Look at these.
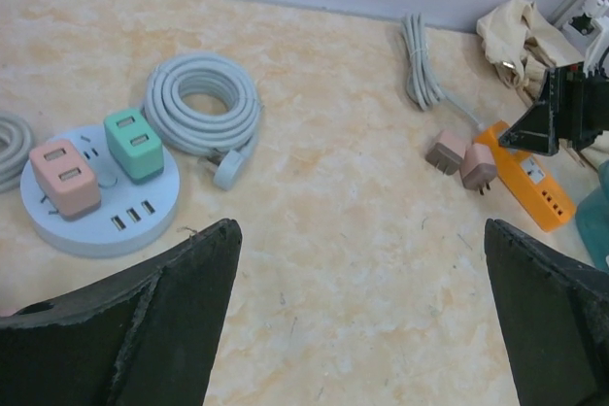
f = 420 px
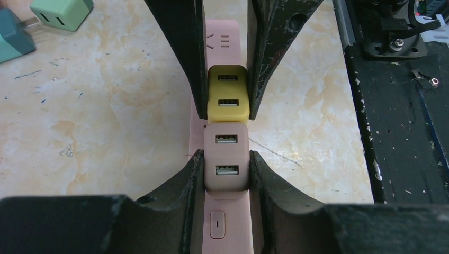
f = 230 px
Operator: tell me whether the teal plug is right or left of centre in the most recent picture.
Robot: left
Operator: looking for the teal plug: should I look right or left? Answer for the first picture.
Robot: left
